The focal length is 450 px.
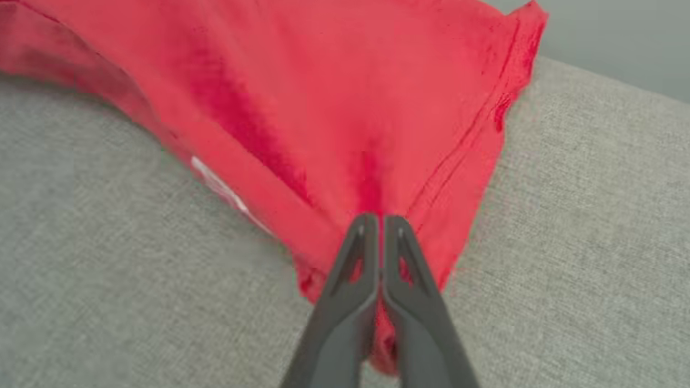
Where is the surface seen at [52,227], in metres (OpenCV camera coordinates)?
(-0.119, 0.014, 0.185)

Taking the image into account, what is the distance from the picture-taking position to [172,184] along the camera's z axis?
194 mm

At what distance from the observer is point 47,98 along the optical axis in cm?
22.3

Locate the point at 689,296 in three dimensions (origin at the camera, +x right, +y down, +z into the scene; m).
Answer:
(0.133, 0.040, 0.166)

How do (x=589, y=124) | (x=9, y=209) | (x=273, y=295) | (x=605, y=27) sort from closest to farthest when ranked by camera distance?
(x=273, y=295), (x=9, y=209), (x=589, y=124), (x=605, y=27)

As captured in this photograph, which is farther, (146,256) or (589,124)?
(589,124)

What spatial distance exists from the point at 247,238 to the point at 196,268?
0.072ft

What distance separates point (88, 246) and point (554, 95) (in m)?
0.230

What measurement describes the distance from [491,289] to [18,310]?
0.176 m

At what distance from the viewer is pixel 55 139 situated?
209 mm

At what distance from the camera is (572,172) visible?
19.9 centimetres

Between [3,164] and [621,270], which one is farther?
[3,164]

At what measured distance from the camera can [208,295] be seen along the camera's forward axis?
0.551 ft

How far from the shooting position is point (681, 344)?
0.156 m

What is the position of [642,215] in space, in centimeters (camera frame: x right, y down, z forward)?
(12.8, 0.9, 18.6)

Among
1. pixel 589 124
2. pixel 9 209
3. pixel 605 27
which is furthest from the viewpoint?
pixel 605 27

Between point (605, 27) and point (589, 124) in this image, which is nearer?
point (589, 124)

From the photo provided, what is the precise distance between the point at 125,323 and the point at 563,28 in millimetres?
414

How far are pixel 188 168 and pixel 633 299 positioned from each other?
7.41 inches

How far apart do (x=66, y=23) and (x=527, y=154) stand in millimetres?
208

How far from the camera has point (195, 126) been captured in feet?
0.531

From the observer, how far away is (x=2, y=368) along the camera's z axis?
15.8 cm

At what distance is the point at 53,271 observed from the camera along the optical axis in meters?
0.175
